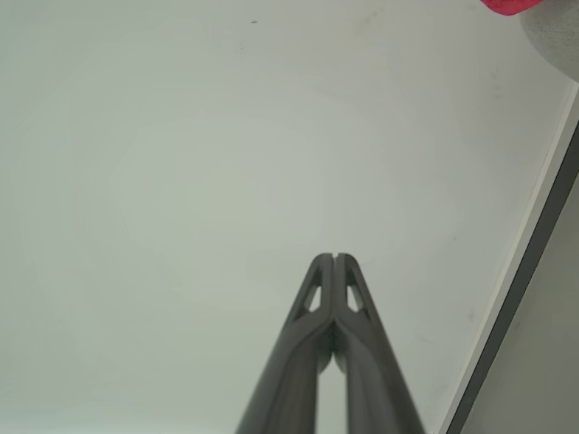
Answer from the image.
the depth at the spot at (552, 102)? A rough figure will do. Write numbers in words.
Fifty-five centimetres.
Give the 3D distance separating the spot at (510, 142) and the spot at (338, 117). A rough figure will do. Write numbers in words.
Thirty centimetres.
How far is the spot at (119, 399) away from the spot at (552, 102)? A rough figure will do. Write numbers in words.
One hundred fourteen centimetres.
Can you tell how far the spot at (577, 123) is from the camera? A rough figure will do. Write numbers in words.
Fifty-five centimetres.
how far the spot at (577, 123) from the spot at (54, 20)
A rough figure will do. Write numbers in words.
Eighty-one centimetres.
